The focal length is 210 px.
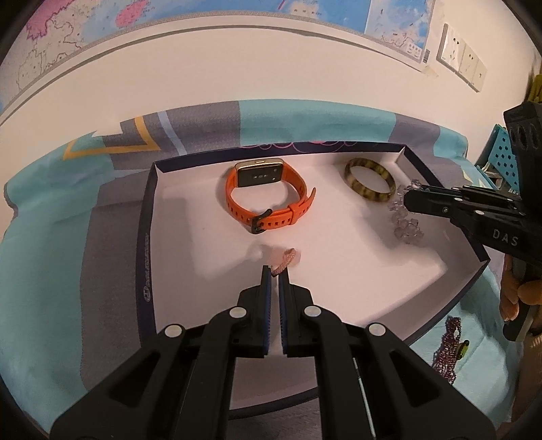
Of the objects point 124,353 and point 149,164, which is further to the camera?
point 149,164

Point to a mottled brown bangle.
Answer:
(369, 179)

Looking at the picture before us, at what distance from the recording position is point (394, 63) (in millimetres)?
207

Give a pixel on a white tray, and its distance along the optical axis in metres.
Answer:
[176, 217], 0.156 metres

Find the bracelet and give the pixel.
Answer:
(405,227)

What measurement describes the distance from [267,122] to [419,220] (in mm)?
207

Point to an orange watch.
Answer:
(271,203)

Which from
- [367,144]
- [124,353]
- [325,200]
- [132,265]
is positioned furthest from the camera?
[367,144]

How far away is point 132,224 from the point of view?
0.147 metres

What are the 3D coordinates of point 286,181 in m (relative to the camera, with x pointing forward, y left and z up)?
(0.186, -0.013, 0.033)

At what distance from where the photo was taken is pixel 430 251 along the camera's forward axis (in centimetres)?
16.2

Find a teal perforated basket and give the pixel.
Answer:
(501, 159)

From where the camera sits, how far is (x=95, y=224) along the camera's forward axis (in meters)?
0.140

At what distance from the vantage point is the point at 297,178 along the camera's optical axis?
17.4 cm

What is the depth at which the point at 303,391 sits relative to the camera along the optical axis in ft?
0.300

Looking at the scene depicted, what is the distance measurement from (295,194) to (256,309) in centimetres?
11.9

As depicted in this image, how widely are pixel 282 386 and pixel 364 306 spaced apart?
0.256 feet

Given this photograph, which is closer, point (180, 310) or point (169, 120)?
point (180, 310)

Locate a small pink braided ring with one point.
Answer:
(287, 258)

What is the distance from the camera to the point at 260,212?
168mm

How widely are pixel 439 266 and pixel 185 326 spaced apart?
0.224 meters

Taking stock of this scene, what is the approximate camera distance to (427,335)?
11.2cm

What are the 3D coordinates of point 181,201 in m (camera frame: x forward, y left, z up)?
(0.166, 0.078, 0.014)
